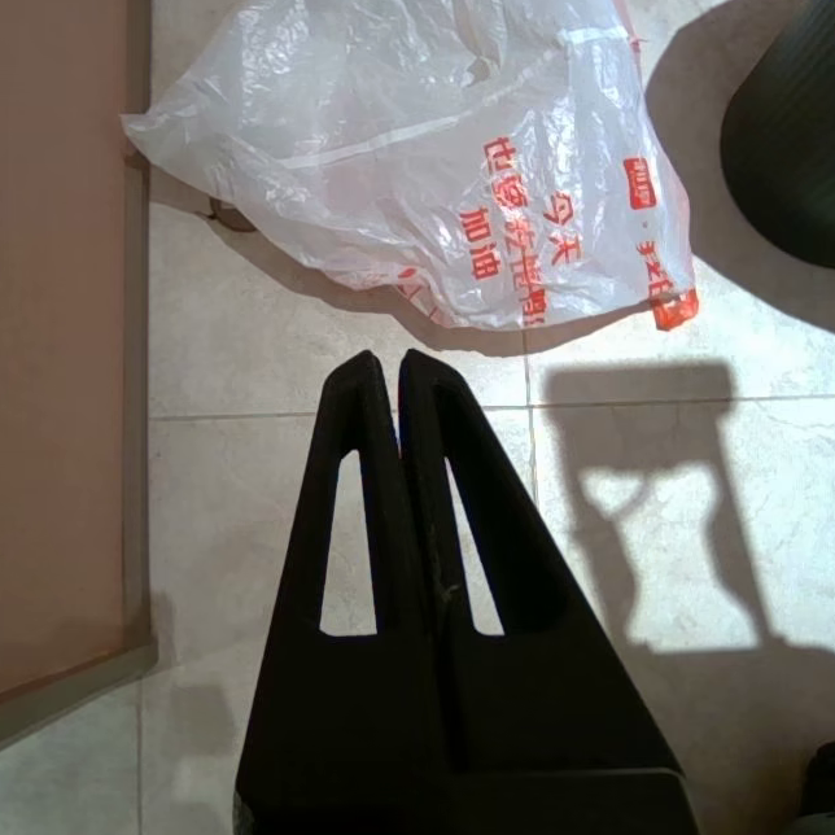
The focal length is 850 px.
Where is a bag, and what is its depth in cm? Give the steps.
Position in the image: (403, 113)
Endpoints: (129, 134), (654, 134)
Apparent size = 654 - 129 = 525 px
Actual size: about 37.7 cm
Distance from the camera = focal length * actual size / apparent size = 850 * 37.7 / 525 = 61.0 cm
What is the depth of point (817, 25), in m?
0.53
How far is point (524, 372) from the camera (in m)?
0.67
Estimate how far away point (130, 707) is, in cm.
64.0
